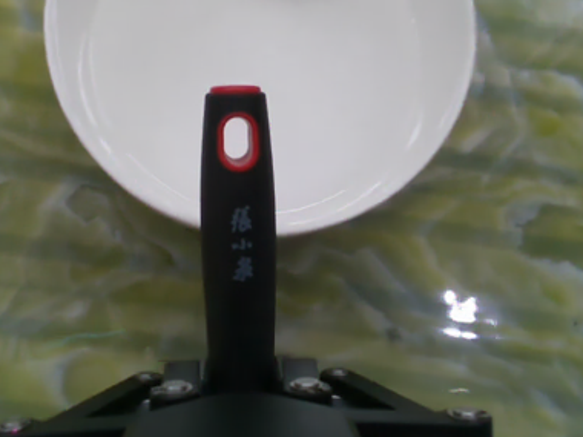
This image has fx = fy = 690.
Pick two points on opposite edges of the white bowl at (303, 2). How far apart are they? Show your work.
Real span ≈ 17.8 cm
Opposite edges: (51, 71), (471, 71)
Span in the image = 471 - 51 = 420 px
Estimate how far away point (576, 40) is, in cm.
39.5
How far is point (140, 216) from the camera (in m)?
0.36
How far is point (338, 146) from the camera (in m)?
0.34
